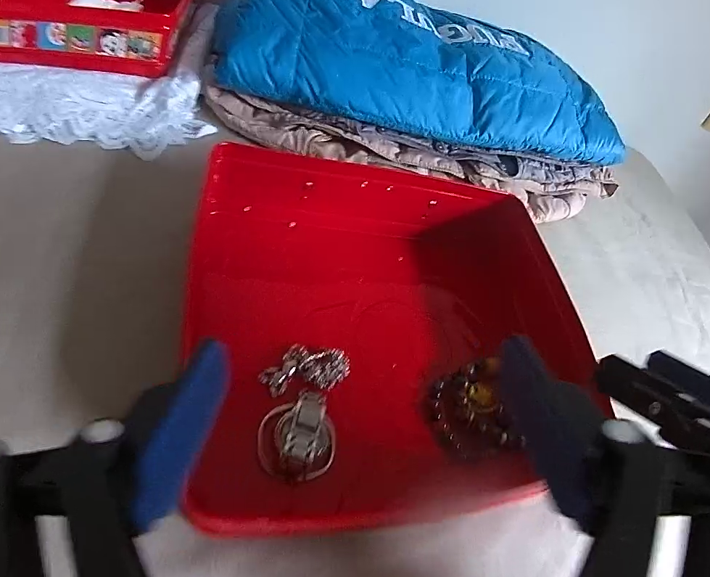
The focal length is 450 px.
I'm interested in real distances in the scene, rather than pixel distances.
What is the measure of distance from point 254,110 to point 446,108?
0.599ft

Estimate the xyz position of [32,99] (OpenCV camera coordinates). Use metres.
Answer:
(-0.287, -0.155, 0.290)

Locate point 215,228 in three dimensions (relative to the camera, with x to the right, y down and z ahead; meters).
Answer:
(-0.102, -0.042, 0.314)

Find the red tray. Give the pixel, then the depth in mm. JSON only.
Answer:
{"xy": [355, 220], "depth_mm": 351}

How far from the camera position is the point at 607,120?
454 millimetres

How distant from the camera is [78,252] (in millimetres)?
261

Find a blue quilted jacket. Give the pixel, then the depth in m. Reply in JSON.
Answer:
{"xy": [405, 60], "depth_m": 0.375}

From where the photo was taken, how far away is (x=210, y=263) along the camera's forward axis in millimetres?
298

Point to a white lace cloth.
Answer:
[50,104]

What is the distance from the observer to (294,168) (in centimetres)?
29.8

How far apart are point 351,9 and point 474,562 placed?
470 mm

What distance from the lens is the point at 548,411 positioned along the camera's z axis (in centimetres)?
9.1

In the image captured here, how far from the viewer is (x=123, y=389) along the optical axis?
0.226m

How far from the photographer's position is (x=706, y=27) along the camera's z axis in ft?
1.881

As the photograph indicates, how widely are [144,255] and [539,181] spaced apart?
40.5 centimetres

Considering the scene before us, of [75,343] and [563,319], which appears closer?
[75,343]

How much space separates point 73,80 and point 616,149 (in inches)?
23.07

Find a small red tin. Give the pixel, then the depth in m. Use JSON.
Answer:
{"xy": [93, 13], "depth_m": 0.301}

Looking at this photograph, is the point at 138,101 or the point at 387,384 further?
the point at 138,101

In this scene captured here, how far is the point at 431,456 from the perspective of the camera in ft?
0.873

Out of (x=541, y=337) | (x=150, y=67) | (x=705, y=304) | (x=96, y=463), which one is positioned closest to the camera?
(x=96, y=463)
